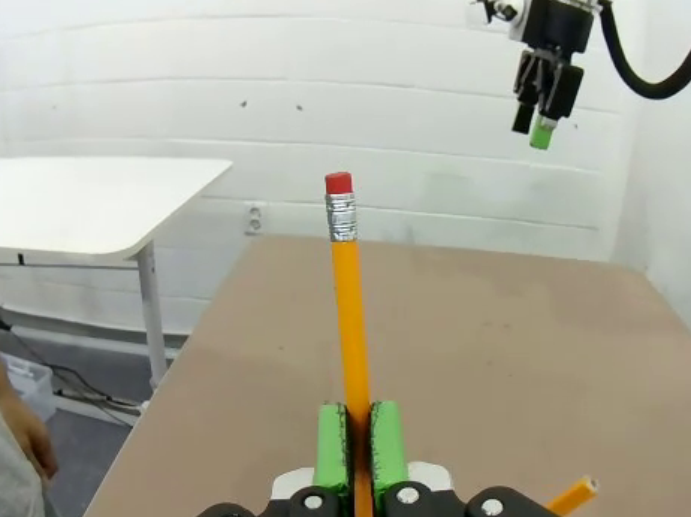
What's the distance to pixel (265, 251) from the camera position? 0.7 m.
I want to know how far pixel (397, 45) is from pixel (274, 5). 0.4 m.
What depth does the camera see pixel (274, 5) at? 1.5 m.
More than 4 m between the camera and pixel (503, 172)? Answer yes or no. No.
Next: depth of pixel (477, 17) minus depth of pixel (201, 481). 0.2 m.
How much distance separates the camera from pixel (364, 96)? 1.6 m.
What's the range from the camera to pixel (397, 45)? 1.5 m.
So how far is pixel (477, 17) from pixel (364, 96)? 1.1 m.
